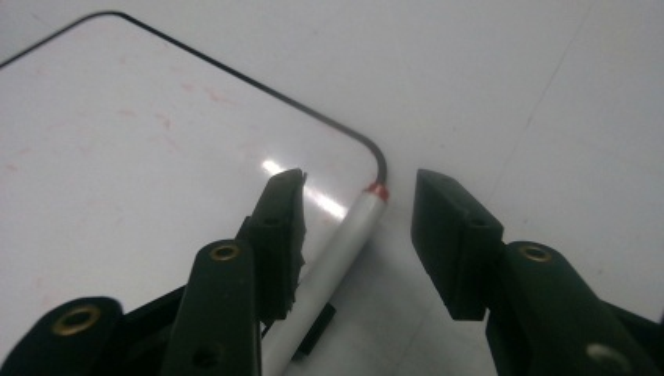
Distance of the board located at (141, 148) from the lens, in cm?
14.8 centimeters
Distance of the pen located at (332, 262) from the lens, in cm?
11.4 centimeters
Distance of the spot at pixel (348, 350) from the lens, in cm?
10.7 centimeters
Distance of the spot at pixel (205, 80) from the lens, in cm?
16.9 centimeters
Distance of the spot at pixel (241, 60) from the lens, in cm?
18.0 centimeters
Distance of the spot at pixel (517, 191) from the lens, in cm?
13.4 centimeters
